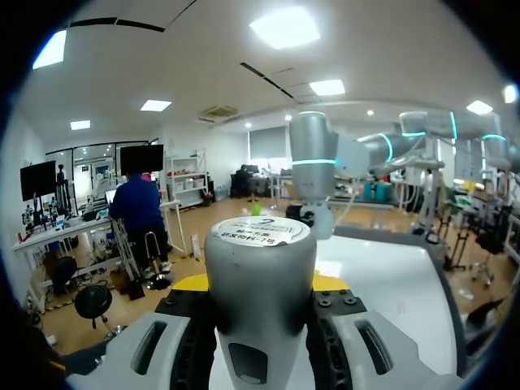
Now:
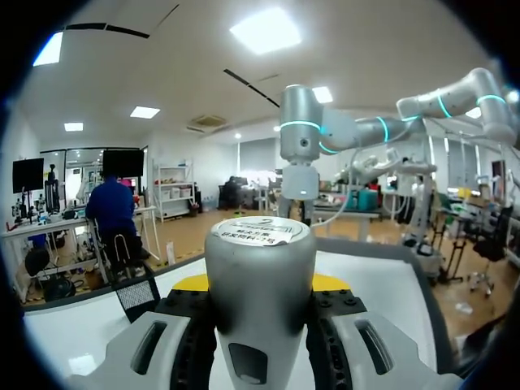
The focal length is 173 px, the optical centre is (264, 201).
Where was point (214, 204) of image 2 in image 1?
[226, 193]
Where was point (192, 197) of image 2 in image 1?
[205, 186]
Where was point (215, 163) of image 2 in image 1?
[227, 153]
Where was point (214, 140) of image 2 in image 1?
[224, 130]
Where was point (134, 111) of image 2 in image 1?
[145, 105]
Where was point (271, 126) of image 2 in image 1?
[283, 115]
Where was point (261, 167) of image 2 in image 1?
[271, 155]
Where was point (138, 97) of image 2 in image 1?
[150, 90]
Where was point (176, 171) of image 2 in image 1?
[188, 162]
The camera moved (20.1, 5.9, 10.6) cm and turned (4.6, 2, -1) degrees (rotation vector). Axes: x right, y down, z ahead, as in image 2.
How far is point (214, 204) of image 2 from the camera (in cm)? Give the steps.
Match in image 1: (226, 193)
Lens distortion: small
Without the rotation = (226, 193) rotated by (-4.6, -2, 1) degrees = (220, 206)
Parallax in x = 220 − 214 = 6 px, too small to triangulate
Estimated depth ≈ 552.0 cm
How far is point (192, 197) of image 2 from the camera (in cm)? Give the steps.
Match in image 1: (205, 186)
Lens distortion: small
Without the rotation = (205, 186) rotated by (-4.6, -2, 1) degrees = (199, 199)
Parallax in x = 199 − 192 = 7 px, too small to triangulate
Estimated depth ≈ 478.6 cm
